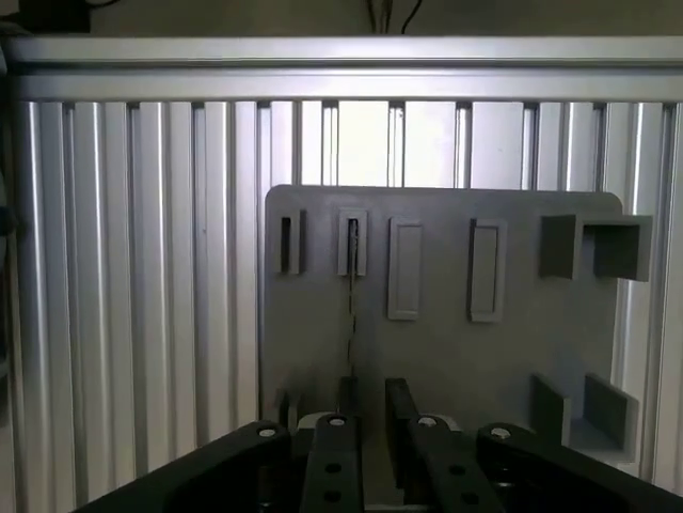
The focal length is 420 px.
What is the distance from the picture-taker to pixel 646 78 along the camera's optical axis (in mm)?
244

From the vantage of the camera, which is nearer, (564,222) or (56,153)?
(564,222)

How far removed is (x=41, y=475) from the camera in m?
0.269

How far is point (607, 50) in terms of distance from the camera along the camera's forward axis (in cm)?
24.1

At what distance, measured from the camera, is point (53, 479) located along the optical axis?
0.883 feet

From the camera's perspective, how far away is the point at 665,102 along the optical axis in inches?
9.62

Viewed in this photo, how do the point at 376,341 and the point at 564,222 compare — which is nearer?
the point at 564,222

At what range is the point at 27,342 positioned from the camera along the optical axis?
10.43 inches

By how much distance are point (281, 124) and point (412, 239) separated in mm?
105

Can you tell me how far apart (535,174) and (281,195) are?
15.2 centimetres

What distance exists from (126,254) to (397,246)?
16.7cm

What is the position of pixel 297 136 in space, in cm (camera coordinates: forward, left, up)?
(25.3, 2.6, 7.5)

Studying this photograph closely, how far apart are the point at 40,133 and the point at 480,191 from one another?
0.883ft

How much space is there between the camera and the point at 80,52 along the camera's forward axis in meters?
0.252

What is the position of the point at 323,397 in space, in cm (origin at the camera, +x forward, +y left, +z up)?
(25.2, 1.0, -8.1)

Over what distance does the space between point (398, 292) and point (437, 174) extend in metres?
0.074

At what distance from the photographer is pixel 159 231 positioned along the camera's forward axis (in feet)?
0.846

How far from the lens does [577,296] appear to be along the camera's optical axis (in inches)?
9.64

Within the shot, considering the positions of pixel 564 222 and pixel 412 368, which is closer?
pixel 564 222

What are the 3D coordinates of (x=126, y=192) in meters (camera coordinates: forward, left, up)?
(0.257, 0.132, 0.042)

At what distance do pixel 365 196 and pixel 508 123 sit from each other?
0.096 meters
